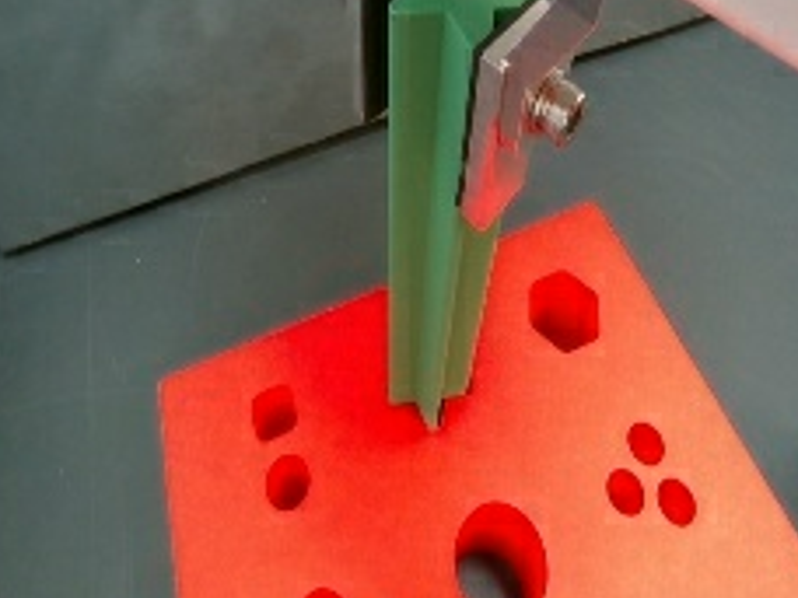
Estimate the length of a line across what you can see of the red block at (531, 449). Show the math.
Actual size ≈ 24.3 cm
Opposite edges: (166, 449), (743, 449)
Apparent size = 743 − 166 = 577 px
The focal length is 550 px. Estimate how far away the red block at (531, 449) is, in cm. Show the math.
Distance from the camera = focal length × actual size / apparent size = 550 × 24.3 / 577 = 23.2 cm
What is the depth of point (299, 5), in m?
0.365
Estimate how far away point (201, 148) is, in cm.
36.1
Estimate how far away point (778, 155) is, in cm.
37.9
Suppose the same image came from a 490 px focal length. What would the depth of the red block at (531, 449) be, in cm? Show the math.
Distance from the camera = focal length × actual size / apparent size = 490 × 24.3 / 577 = 20.6 cm
